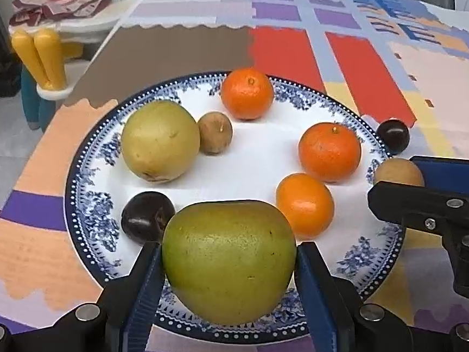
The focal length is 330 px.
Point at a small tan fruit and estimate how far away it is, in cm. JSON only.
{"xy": [216, 130], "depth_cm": 21.8}
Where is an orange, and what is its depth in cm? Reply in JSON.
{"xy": [303, 198], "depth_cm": 17.0}
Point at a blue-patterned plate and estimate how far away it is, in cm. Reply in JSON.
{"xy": [361, 247], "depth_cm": 17.3}
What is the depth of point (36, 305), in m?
0.151
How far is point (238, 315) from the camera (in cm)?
10.3
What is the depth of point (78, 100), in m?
0.272
